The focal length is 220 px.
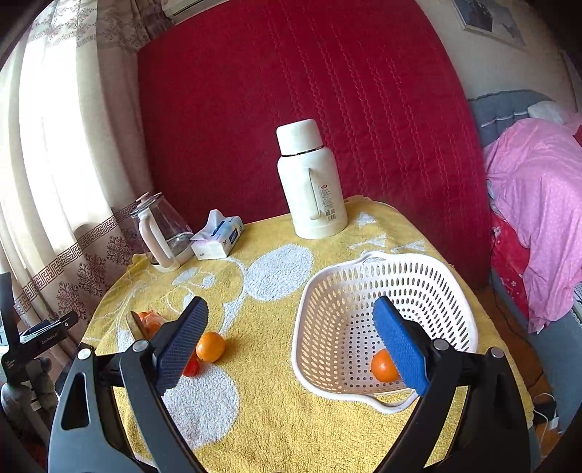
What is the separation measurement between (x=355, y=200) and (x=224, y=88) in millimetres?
872

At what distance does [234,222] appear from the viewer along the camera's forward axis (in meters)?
0.567

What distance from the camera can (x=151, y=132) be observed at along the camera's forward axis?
1.012 meters

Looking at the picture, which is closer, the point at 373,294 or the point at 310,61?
the point at 373,294

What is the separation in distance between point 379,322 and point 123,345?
1.519 ft

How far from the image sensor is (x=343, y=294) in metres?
0.270

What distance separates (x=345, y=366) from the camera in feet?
0.697

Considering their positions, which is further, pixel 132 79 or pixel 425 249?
pixel 132 79

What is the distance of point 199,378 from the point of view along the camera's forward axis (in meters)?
0.241

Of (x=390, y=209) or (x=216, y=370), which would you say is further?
(x=390, y=209)

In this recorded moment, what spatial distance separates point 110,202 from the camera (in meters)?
0.738

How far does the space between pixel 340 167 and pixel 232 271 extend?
0.702 meters

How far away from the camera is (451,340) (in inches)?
6.24

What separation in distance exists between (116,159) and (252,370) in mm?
1097

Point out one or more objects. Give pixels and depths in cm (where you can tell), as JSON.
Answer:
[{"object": "pink bed", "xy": [538, 218]}, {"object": "loose orange", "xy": [210, 346], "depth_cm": 25.6}, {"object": "white basket", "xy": [385, 287], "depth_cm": 25.7}, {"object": "red tomato", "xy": [191, 367]}]

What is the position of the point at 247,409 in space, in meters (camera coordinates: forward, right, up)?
(0.193, -0.046, -0.191)

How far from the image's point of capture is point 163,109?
37.87 inches

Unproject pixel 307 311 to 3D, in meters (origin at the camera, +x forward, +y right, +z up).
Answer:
(0.226, 0.021, -0.077)
